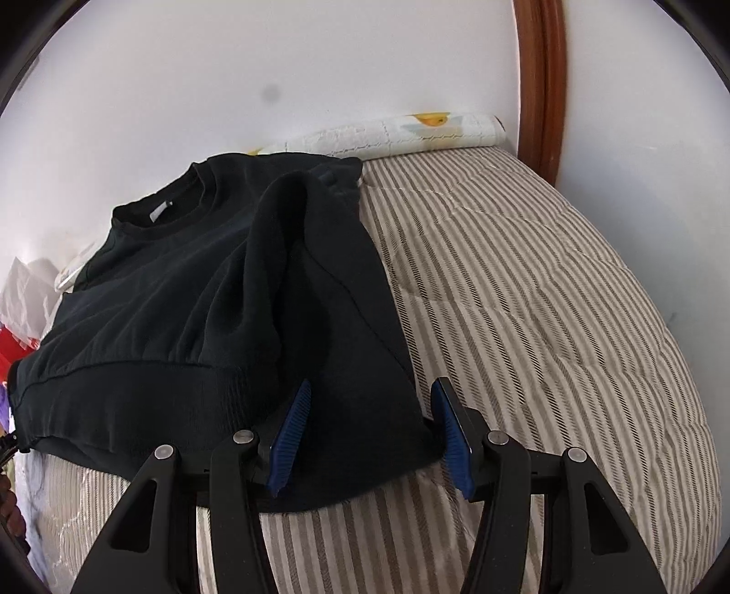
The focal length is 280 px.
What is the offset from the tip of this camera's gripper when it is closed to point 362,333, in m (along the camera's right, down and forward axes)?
(-0.005, -0.027, 0.009)

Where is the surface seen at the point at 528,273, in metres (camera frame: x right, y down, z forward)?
(0.117, -0.030, 0.187)

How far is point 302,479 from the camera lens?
10.6cm

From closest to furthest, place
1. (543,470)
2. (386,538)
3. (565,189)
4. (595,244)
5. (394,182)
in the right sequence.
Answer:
(543,470)
(386,538)
(595,244)
(394,182)
(565,189)

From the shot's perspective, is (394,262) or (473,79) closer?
(394,262)

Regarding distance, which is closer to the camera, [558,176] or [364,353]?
[364,353]

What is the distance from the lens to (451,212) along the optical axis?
24.1cm

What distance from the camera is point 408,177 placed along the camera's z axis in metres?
0.292

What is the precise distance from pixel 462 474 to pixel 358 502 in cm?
7.2

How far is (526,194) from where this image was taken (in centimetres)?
24.9

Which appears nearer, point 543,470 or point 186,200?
point 543,470

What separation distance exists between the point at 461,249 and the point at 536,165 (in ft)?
1.103

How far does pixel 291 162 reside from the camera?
0.970 feet

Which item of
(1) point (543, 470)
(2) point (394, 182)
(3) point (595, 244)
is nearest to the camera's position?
(1) point (543, 470)

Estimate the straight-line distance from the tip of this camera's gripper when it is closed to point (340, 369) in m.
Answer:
0.019

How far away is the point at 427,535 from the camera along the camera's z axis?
0.102 meters

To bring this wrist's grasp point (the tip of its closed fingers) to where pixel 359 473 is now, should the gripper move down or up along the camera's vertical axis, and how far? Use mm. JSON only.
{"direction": "down", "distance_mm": 32}

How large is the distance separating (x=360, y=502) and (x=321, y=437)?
0.040 m

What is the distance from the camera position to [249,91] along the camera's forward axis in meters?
0.266

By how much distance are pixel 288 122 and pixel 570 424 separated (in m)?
0.436

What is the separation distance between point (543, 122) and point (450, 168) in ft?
0.724

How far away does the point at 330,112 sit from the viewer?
316 mm

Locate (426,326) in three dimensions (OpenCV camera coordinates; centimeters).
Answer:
(3.5, 0.8, 17.3)

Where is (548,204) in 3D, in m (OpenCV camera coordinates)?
(0.182, -0.112, 0.236)

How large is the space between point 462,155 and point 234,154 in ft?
0.959

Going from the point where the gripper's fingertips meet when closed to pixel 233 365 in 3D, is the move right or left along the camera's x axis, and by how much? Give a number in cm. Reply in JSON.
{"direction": "left", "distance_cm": 6.6}

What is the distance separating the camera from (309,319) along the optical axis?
14.2cm
